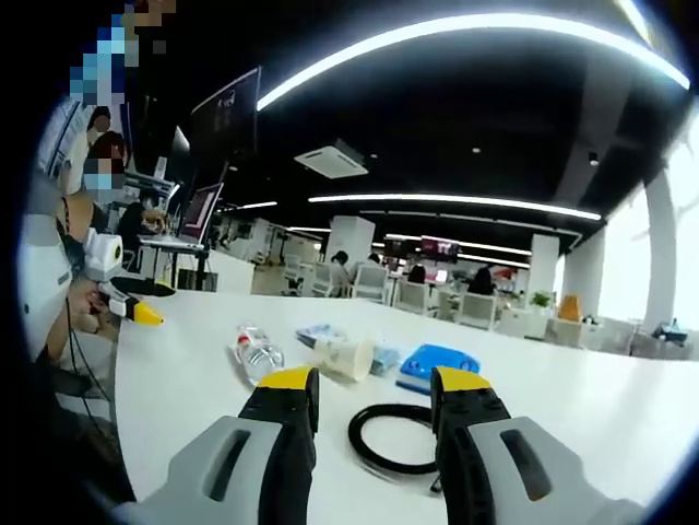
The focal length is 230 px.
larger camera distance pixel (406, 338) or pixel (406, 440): pixel (406, 338)
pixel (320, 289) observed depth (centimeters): 362.0
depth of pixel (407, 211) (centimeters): 482.5
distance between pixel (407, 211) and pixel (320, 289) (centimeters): 251.3
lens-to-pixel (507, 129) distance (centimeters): 199.8
